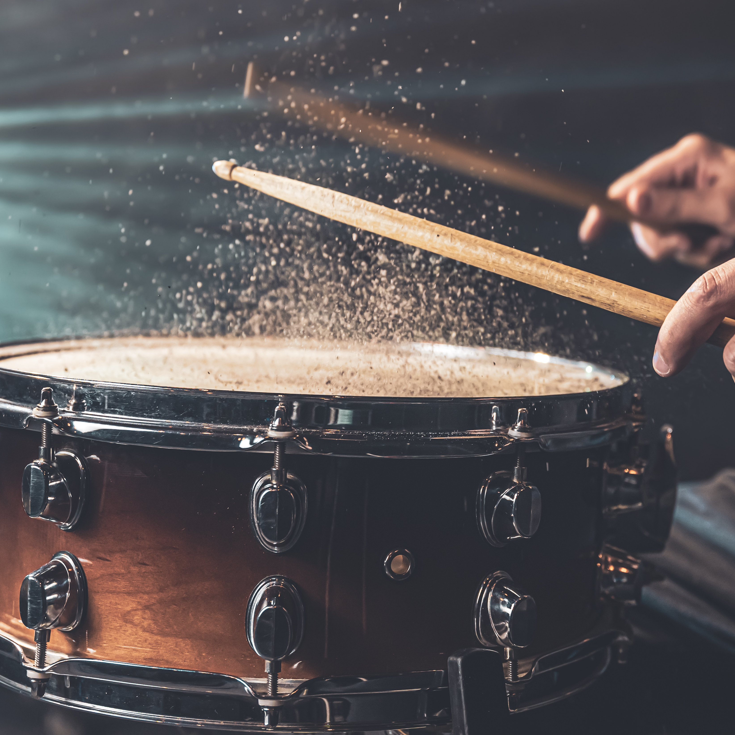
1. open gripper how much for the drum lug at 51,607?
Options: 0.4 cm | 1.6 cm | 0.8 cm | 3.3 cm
3.3 cm
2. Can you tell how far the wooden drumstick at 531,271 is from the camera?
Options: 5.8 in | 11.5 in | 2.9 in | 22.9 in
22.9 in
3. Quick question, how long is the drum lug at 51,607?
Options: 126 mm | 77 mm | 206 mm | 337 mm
77 mm
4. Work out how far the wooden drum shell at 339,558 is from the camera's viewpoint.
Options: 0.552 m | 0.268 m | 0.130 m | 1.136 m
0.552 m
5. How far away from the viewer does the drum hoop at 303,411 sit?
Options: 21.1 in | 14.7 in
21.1 in
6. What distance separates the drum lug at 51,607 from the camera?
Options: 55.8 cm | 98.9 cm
55.8 cm
